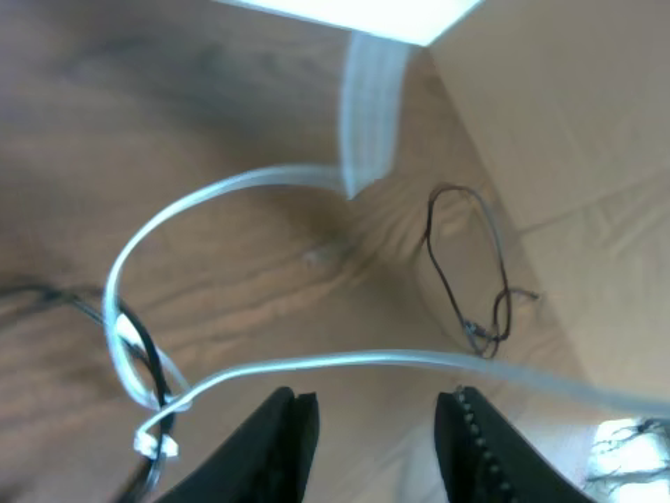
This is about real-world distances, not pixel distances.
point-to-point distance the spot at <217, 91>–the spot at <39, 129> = 6.9 inches
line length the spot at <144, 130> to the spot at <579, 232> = 28.6 inches
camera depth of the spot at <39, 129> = 13.2 inches
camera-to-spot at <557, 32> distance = 28.6 inches
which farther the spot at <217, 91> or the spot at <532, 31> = the spot at <532, 31>
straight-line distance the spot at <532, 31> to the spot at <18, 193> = 30.6 inches
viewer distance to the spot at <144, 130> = 15.5 inches
